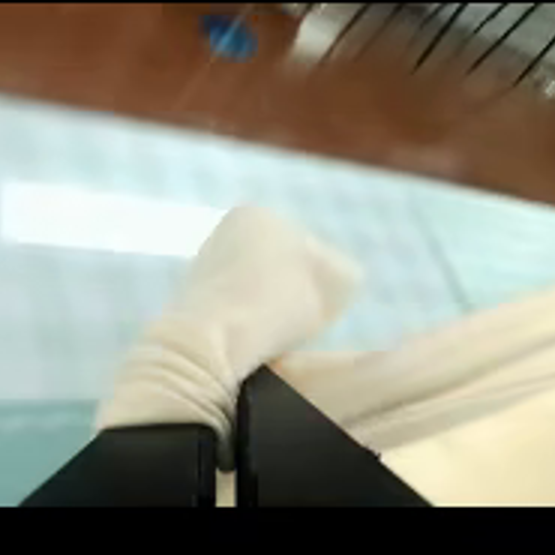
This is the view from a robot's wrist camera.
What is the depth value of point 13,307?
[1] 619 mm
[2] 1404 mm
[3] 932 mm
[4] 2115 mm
1
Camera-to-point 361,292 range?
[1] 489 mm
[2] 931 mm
2
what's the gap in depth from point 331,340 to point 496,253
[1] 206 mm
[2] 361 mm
2
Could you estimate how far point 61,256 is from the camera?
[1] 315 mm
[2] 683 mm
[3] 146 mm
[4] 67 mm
2
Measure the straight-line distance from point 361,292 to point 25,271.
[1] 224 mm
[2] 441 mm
2
